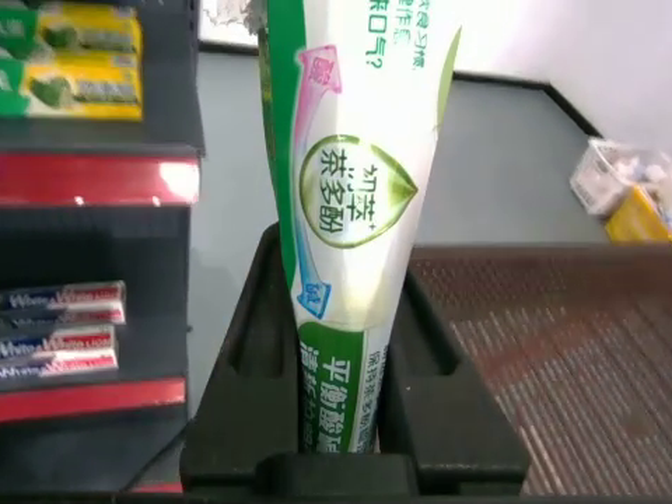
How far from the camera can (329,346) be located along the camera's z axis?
74 mm

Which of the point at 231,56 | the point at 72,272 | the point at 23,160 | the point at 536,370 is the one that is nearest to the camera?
the point at 23,160

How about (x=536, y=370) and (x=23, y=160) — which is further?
(x=536, y=370)

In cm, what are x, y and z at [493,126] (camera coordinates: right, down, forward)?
(79.9, -64.2, 242.5)

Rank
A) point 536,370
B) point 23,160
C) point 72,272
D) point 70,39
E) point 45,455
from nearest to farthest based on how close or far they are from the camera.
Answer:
1. point 23,160
2. point 70,39
3. point 536,370
4. point 72,272
5. point 45,455

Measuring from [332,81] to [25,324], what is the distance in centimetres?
74.3

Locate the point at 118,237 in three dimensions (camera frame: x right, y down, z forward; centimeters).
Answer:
(-40.5, -2.7, 81.5)

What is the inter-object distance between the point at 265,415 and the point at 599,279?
0.600 metres

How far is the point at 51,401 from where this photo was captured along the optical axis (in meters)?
0.633

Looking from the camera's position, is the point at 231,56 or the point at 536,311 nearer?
the point at 536,311

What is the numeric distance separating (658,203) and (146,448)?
2023mm

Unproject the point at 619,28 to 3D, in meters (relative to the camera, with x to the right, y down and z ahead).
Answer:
(1.479, -1.174, 2.534)

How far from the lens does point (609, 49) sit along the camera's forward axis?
259.1cm

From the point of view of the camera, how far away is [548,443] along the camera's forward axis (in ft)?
1.497

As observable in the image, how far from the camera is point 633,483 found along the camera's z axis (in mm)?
458

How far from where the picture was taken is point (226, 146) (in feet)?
6.131

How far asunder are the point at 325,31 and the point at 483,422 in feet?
0.203

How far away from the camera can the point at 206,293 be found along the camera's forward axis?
4.727 ft

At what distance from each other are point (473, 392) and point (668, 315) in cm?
65.6

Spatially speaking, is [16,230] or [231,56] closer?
[16,230]

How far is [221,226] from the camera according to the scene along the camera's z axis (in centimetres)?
161.6

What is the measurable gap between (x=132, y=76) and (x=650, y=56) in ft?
9.138

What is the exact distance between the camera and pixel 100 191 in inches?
14.95
